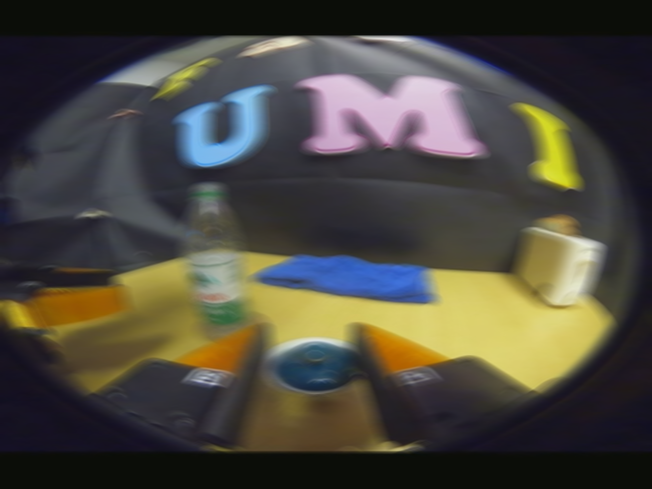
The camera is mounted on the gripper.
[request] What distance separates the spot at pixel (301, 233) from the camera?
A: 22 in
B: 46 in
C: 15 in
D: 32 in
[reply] A
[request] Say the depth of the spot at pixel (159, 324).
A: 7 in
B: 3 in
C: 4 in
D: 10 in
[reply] D
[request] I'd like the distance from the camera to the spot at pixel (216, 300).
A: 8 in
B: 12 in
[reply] A
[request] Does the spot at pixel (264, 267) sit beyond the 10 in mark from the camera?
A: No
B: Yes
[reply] B
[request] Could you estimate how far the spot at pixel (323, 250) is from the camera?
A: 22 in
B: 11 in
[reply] A
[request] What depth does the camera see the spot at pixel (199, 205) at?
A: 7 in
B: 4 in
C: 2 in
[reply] A
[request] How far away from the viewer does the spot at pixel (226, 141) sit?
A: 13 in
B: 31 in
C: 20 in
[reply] C
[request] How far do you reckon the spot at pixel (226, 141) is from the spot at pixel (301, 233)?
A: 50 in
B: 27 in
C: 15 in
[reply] C
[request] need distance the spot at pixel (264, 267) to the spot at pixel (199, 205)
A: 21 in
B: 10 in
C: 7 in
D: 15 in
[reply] D
